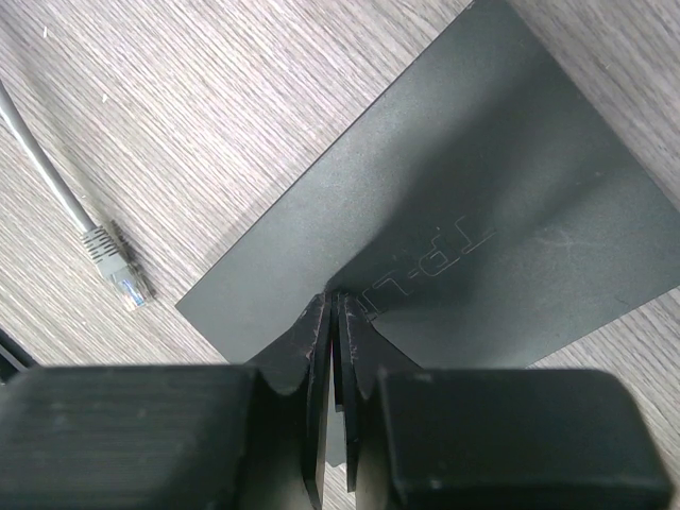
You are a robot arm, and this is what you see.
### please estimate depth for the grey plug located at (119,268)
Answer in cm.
Approximately 20.5 centimeters.

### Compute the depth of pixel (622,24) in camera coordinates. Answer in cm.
12.0 centimeters from the camera.

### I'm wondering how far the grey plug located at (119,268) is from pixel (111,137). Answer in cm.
I'd say 6.4 centimeters.

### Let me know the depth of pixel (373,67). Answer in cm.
Approximately 14.2 centimeters.

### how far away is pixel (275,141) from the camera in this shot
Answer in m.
Its depth is about 0.161 meters.

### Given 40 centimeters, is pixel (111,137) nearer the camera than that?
yep

